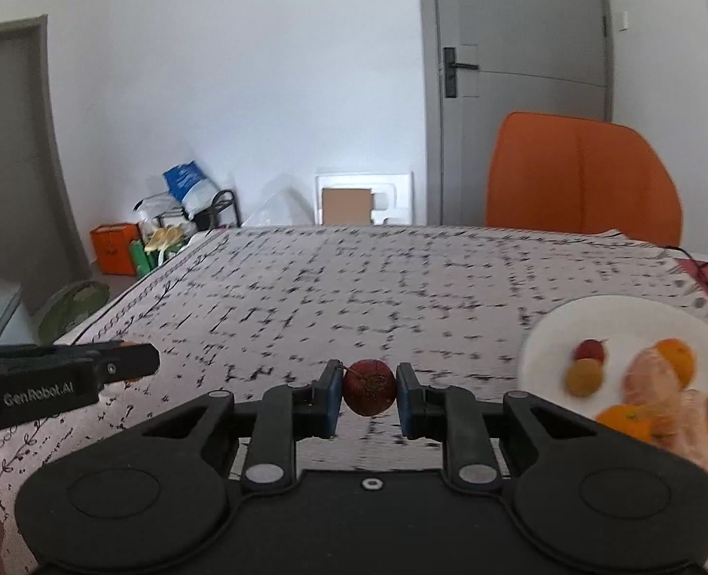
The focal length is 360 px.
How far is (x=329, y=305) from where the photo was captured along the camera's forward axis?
0.331 meters

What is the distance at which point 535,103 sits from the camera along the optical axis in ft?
4.323

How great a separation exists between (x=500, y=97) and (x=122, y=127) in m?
2.161

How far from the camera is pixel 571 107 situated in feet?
4.182

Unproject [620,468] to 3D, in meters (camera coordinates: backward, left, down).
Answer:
(-0.047, -0.048, 0.034)

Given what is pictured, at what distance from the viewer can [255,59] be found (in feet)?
4.872

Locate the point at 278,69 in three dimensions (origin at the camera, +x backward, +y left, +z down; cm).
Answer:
(-149.7, 37.9, -104.6)

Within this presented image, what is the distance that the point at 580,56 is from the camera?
113.9 centimetres

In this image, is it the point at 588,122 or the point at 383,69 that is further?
the point at 383,69

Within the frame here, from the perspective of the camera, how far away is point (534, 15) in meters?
1.105

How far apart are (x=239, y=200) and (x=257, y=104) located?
54.1cm

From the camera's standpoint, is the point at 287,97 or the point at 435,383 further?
the point at 287,97

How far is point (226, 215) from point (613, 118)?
2.029m

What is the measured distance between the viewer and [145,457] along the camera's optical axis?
0.183 ft

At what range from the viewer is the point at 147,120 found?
5.725 ft

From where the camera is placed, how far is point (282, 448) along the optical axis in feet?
0.216

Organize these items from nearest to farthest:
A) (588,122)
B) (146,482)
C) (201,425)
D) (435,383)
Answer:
(146,482) < (201,425) < (435,383) < (588,122)

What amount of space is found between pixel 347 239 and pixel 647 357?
370 millimetres

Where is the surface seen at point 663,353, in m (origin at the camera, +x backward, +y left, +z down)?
(-0.177, -0.210, 0.046)

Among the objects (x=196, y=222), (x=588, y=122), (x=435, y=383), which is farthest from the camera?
(x=196, y=222)

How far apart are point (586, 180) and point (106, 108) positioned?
2.545 m

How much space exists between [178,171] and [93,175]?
3.286 feet

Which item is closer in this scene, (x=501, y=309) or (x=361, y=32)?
(x=501, y=309)
